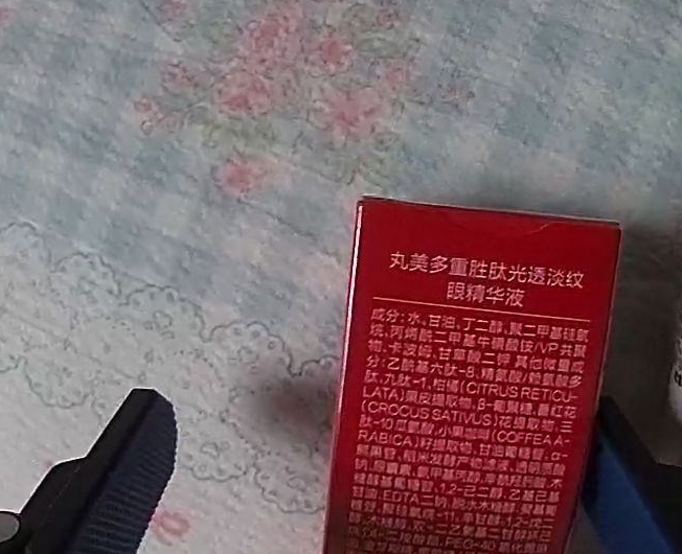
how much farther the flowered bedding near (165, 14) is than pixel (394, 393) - 4.0 cm
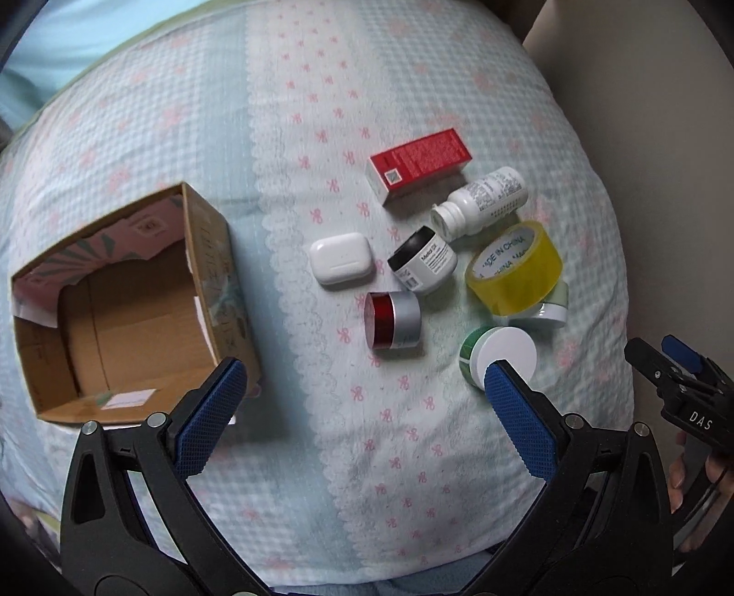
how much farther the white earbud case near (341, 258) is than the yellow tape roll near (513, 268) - 4.6 cm
